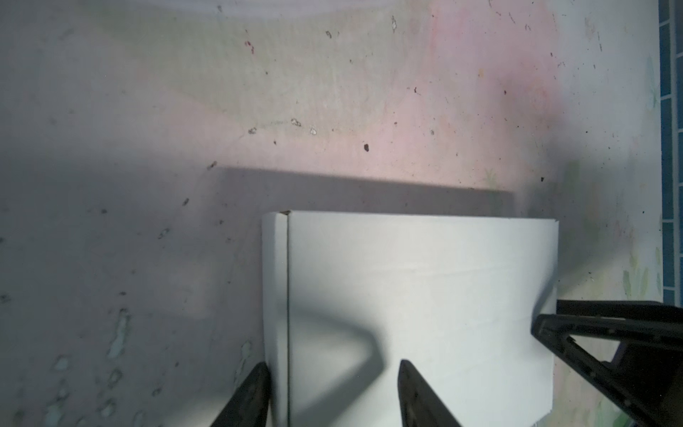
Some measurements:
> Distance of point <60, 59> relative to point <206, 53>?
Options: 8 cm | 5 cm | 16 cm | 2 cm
5 cm
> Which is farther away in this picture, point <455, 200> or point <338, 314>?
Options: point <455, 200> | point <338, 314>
point <455, 200>
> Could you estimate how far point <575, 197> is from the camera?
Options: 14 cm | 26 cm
26 cm
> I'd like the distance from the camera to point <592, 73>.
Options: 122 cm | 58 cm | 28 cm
28 cm
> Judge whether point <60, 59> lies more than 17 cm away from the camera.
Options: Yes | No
No
